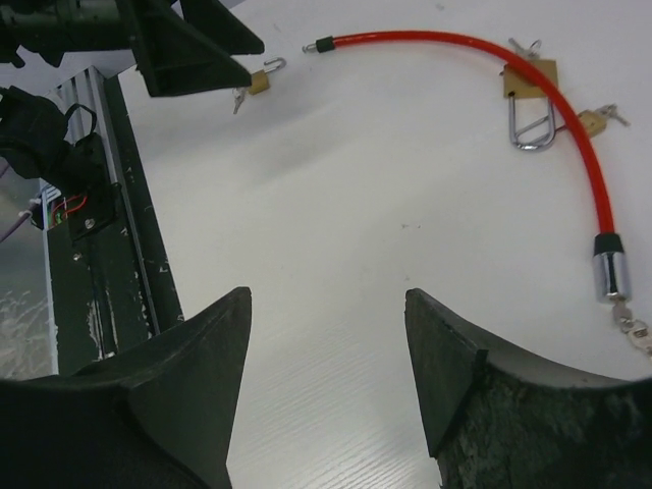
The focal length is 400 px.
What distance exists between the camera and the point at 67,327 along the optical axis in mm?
487

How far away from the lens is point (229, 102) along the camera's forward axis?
0.600 meters

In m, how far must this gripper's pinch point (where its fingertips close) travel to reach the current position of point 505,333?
0.267

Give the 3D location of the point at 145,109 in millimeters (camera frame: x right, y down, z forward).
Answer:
(-305, -231, 653)

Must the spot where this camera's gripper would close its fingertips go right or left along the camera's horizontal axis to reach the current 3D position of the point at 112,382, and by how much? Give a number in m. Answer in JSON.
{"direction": "left", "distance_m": 0.034}

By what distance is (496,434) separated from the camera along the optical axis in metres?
0.069

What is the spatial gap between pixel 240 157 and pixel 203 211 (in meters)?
0.091

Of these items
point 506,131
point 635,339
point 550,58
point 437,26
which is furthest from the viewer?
point 437,26

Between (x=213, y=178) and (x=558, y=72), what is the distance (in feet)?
1.469

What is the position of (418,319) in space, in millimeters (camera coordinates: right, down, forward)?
(29, 23, 129)

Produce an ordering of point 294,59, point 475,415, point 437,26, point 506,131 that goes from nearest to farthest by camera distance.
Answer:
point 475,415 < point 506,131 < point 437,26 < point 294,59

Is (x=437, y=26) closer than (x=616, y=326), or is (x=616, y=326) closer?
(x=616, y=326)

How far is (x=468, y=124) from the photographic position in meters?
0.467

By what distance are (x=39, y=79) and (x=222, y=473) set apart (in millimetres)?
894

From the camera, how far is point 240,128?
56.8cm

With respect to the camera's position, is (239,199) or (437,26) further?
(437,26)

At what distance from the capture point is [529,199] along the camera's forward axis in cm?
40.6

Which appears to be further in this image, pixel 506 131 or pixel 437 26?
pixel 437 26

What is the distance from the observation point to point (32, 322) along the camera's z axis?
50.8 cm

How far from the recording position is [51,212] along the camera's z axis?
0.595 metres

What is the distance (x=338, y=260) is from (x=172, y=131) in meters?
0.360

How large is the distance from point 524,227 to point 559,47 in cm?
25.6

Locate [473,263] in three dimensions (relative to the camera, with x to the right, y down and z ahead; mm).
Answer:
(141, 14, 392)

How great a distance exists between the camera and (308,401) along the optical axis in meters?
0.376

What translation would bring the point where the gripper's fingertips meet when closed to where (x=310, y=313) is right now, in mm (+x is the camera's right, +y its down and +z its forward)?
(-19, 48, 266)

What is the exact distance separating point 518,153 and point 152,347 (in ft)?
1.444

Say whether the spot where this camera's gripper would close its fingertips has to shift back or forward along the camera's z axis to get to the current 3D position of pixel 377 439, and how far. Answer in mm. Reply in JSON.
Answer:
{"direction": "forward", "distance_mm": 197}
